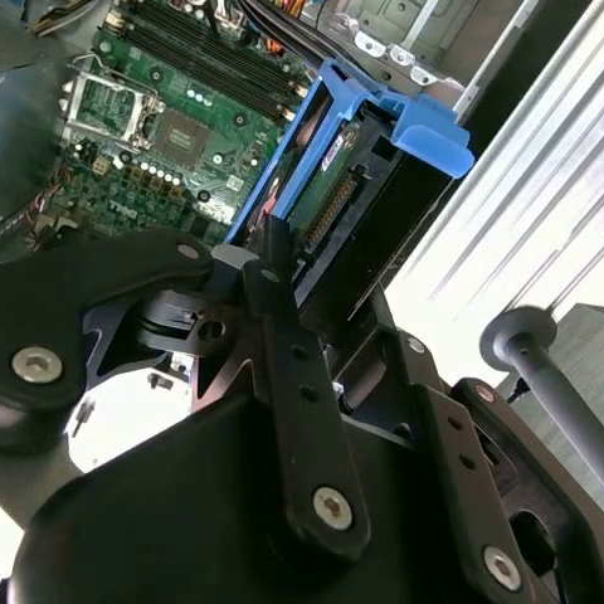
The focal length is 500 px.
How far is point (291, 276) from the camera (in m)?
0.12
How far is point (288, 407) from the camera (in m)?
0.08
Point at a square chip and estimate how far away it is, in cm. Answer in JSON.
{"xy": [183, 137], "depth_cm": 42.1}
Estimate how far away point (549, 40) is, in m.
0.24
